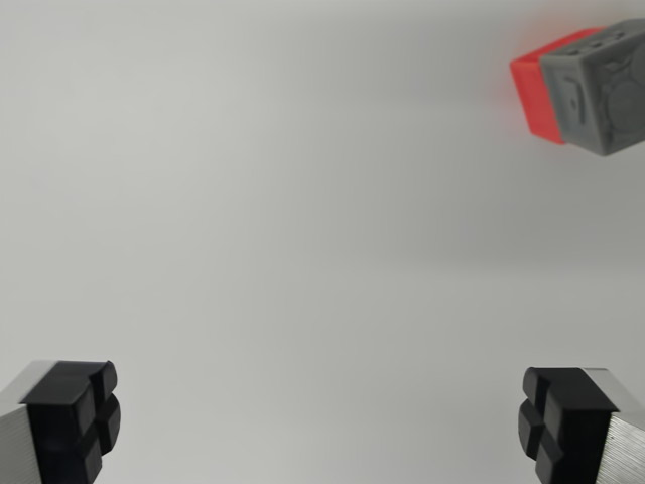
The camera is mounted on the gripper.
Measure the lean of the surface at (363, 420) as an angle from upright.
90 deg
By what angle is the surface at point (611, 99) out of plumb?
84 deg
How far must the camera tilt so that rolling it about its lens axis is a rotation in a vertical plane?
70 deg
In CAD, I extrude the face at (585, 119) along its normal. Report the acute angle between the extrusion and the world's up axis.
87 deg
